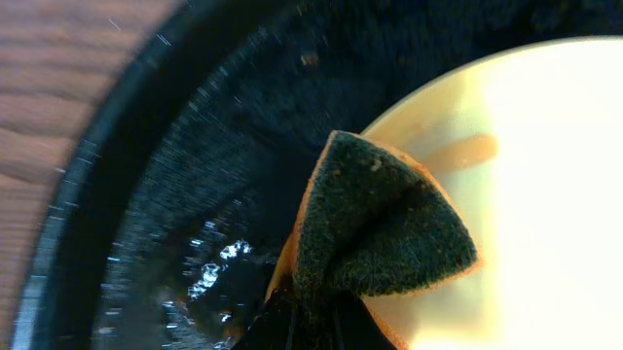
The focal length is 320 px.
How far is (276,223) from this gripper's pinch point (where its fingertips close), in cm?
2.7

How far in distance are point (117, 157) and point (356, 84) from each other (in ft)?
0.282

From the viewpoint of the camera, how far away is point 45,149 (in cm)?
12.7

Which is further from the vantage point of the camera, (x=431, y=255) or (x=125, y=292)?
(x=125, y=292)

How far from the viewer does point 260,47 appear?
11.2cm

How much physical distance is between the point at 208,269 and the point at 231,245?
1.2 centimetres

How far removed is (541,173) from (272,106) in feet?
0.306

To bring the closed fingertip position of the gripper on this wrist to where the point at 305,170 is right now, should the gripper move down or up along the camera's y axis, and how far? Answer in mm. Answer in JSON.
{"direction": "up", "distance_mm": 36}

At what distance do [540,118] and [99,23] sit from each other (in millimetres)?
170

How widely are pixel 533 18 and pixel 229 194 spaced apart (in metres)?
0.123

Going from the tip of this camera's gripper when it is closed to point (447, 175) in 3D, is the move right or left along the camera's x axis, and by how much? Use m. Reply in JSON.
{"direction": "right", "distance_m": 0.045}

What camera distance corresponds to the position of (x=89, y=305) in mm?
109

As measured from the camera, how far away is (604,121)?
0.099 m

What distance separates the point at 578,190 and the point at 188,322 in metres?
0.139

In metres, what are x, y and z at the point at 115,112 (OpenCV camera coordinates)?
(-0.064, -0.021, 0.101)

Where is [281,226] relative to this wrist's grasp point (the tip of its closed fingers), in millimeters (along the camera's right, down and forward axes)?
(-11, -16, 17)

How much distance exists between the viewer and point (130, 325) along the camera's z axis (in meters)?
0.114

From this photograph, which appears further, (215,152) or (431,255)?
(215,152)

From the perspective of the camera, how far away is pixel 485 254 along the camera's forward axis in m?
0.102

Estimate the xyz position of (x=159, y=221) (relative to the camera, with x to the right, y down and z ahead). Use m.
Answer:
(-0.057, 0.017, 0.115)

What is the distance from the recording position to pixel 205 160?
11.5 cm

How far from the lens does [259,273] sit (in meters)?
0.112

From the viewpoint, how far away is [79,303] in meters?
0.107

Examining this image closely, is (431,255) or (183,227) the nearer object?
(431,255)

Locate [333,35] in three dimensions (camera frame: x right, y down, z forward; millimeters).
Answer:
(7, -51, 113)
